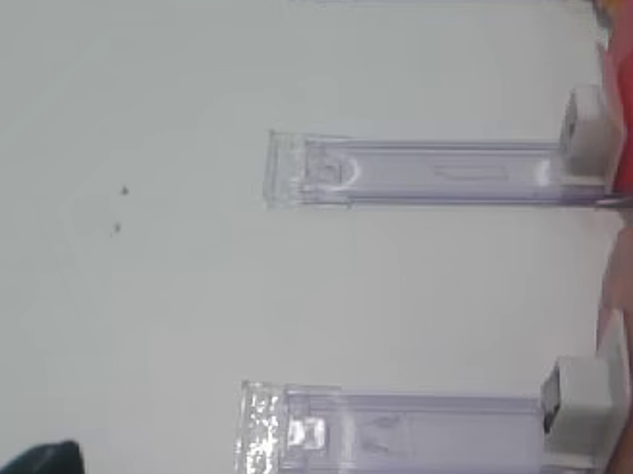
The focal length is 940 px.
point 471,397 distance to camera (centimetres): 34.5
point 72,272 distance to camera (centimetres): 39.2
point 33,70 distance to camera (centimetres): 46.7
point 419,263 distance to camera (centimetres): 38.4
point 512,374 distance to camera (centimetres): 35.0
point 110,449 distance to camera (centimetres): 34.3
